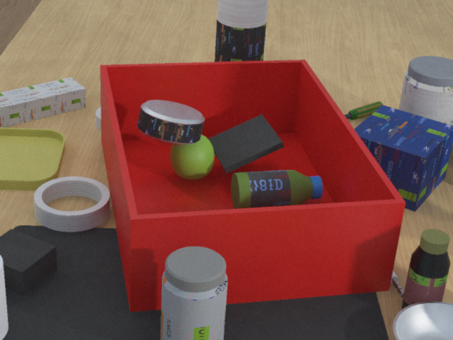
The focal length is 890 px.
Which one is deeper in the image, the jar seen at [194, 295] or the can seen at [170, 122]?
The can
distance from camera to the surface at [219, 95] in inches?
51.0 in
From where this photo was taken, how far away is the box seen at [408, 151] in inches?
45.4 in
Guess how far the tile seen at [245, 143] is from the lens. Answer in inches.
47.2 in
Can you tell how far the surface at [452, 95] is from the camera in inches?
49.0 in
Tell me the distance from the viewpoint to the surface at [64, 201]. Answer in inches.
45.5 in
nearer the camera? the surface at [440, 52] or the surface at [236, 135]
The surface at [236, 135]
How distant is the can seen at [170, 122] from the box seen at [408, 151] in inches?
12.3 in
